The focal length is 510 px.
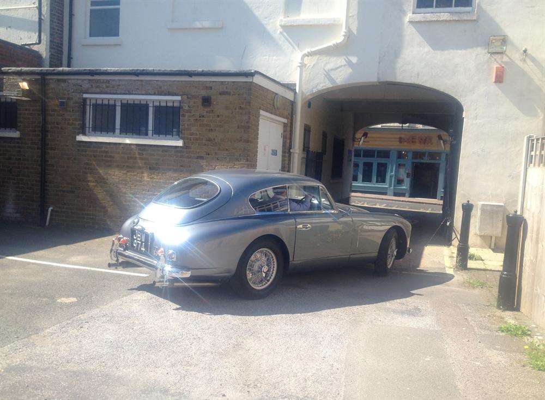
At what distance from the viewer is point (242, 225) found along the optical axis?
5824 millimetres

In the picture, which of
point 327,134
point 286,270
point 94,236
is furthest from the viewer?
point 327,134

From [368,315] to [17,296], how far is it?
3956 millimetres

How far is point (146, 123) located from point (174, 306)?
5473 mm

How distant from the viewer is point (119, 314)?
5.28m

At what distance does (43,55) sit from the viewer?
1272 cm

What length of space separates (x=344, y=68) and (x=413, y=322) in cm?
705

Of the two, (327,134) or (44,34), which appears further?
(327,134)

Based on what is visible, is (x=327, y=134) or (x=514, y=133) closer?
(x=514, y=133)

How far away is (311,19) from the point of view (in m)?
11.3

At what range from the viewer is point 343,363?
14.2 feet

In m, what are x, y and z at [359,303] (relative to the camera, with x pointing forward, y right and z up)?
(6.15, 1.06, -1.26)

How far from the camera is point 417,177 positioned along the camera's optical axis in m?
29.1

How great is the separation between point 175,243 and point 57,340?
152cm

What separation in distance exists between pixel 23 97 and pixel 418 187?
904 inches

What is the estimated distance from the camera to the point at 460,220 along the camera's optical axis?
10.6m

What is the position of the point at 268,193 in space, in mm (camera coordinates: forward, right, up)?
(6402, -45, 83)

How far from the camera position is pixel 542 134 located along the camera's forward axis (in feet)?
32.9

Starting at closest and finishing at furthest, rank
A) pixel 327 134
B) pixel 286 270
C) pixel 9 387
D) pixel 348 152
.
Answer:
pixel 9 387, pixel 286 270, pixel 327 134, pixel 348 152

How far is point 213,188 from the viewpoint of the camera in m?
6.21

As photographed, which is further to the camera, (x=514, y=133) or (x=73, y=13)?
(x=73, y=13)

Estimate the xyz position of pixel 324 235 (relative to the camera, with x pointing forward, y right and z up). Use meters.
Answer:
(6.68, 0.69, -0.47)

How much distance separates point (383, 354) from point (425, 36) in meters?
8.02
